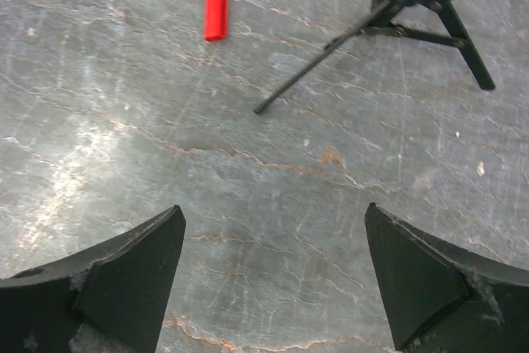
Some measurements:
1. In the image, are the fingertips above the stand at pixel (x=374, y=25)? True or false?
False
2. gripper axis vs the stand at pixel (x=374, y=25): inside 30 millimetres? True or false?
False
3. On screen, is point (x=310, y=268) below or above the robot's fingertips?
Below
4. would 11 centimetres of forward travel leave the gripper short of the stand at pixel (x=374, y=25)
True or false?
True
